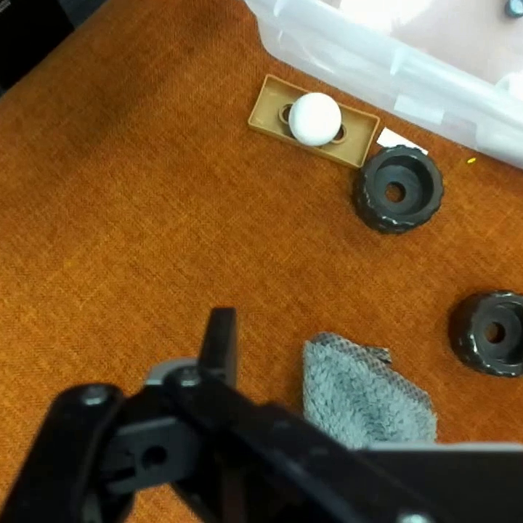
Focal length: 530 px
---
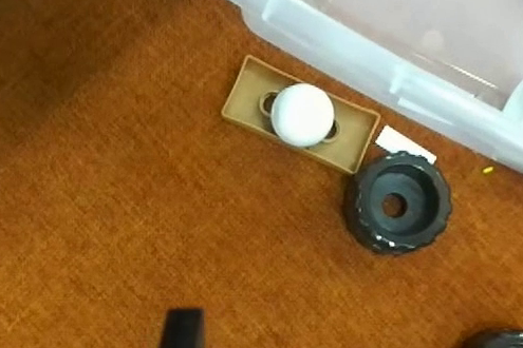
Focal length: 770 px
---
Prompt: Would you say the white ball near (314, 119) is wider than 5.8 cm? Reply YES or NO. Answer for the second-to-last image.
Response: NO

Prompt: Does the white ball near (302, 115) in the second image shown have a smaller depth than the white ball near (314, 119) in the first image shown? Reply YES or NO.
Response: NO

